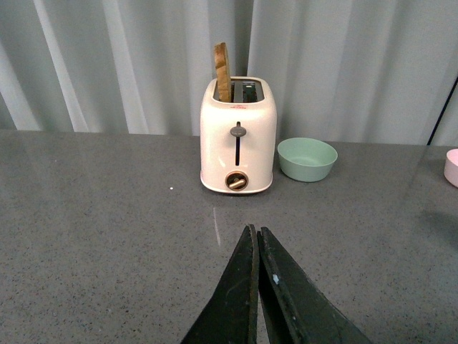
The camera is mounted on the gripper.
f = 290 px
Q: With the gripper opened to 3 in, will the toaster fit between the fingers? True or false?
A: false
Q: How far away does the toaster sit from the point where this was shot in inches?
A: 16.8 in
Q: What distance is the pink bowl from the camera at in inches?
A: 22.0 in
